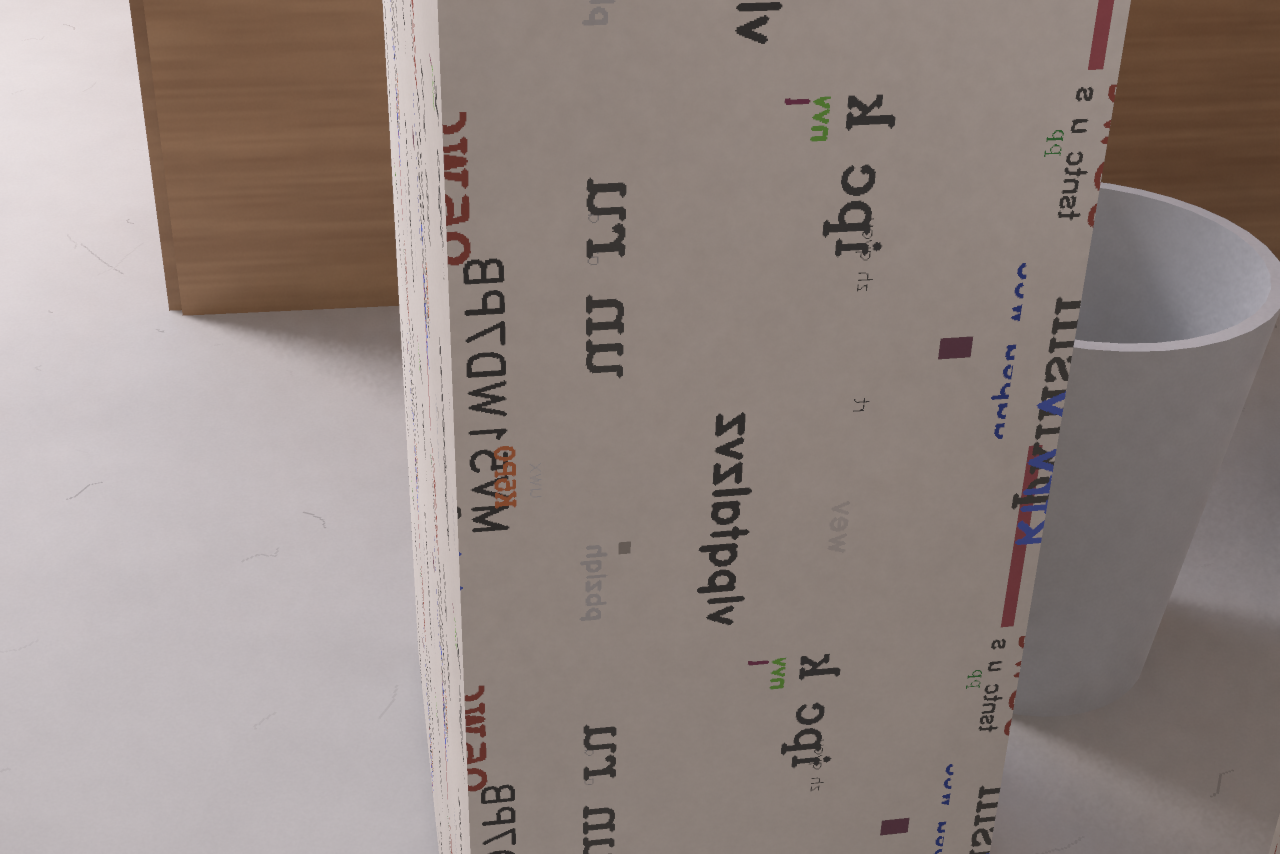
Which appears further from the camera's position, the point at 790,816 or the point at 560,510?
the point at 790,816

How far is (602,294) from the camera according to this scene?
0.555 ft

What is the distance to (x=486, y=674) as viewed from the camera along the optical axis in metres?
0.19

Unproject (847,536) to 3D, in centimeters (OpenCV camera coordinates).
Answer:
(2.2, 1.2, 18.9)

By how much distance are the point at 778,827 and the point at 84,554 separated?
25.2 centimetres

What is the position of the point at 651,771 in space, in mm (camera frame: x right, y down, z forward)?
(1, 39, 201)

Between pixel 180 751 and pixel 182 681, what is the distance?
0.87 inches

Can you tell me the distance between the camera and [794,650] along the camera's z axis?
196 millimetres

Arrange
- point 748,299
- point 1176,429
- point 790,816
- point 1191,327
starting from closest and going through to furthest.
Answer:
point 748,299 < point 790,816 < point 1176,429 < point 1191,327

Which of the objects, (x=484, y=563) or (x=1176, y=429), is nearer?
(x=484, y=563)

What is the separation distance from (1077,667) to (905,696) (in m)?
0.17

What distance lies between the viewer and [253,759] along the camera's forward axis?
357mm

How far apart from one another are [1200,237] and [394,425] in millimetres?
208

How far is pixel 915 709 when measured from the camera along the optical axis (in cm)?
20.3

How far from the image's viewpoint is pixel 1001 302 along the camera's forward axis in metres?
0.18

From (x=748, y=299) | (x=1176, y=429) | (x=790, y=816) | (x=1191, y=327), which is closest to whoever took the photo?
(x=748, y=299)

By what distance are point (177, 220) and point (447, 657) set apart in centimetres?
30.4

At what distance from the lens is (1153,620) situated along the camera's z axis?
36.8 centimetres

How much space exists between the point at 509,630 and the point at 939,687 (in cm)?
5.0

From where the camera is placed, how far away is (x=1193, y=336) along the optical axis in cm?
37.2

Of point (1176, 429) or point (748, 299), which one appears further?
point (1176, 429)

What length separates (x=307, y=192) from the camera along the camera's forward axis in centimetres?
50.2

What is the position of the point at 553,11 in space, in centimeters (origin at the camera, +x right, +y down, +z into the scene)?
(-0.7, -3.6, 15.4)
